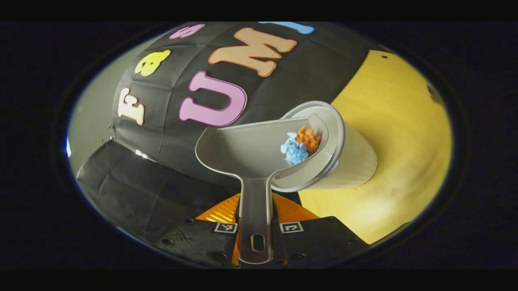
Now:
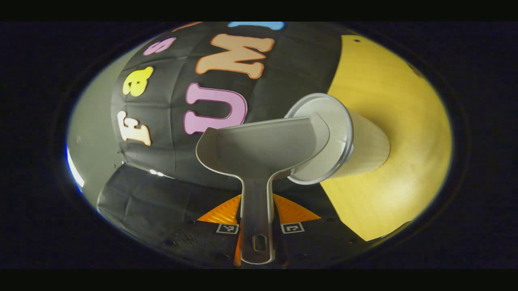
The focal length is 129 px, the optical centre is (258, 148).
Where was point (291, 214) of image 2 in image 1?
on the gripper
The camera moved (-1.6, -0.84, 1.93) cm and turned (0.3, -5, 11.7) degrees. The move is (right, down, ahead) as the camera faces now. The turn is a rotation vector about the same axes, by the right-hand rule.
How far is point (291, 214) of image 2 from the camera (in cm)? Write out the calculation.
Same point in image 1: it moves with the camera, so can't triangulate
Estimated depth ≈ 8.7 cm
